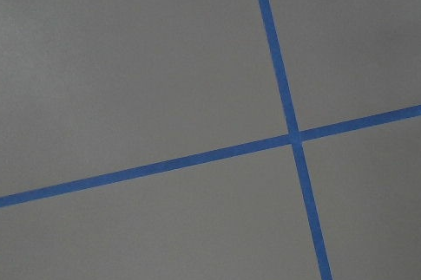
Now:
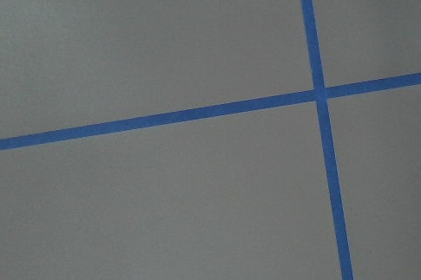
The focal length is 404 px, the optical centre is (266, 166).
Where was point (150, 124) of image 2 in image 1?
[139, 175]
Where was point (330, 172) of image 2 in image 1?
[309, 209]
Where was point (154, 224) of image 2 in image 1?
[148, 269]
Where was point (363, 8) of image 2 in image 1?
[329, 57]
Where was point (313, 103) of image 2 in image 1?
[289, 146]
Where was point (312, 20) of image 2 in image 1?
[283, 70]
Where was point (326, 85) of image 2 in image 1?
[300, 129]
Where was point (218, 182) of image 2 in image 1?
[205, 225]
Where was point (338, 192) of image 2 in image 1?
[318, 227]
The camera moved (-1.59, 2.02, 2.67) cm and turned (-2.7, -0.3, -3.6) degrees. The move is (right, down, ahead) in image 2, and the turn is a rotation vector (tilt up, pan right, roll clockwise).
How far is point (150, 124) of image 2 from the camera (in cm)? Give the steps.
Match in image 1: (139, 175)
Lens distortion: small
Without the rotation = (139, 175) rotated by (2.7, 0.3, 3.6) degrees = (142, 148)
Shift in y = 148 − 124 = 24 px
Pixels from centre = 148 − 166 = -18 px
Depth = (focal length × move down − pixels from centre × move ahead) / shift = (404 × 2.02 − (-18) × 2.67) / 24 = (816.08 − (-48.06)) / 24 = 864.14 / 24 = 36.0 cm
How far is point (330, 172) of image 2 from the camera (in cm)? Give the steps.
Match in image 1: (309, 209)
Lens distortion: small
Without the rotation = (309, 209) rotated by (2.7, 0.3, 3.6) degrees = (309, 193)
Shift in x = 309 − 330 = -21 px
Pixels from centre = 309 − 266 = 43 px
Depth = (focal length × move right − pixels from centre × move ahead) / shift = (404 × (-1.59) − 43 × 2.67) / (-21) = (-642.36 − 114.81) / (-21) = -757.17 / (-21) = 36.1 cm
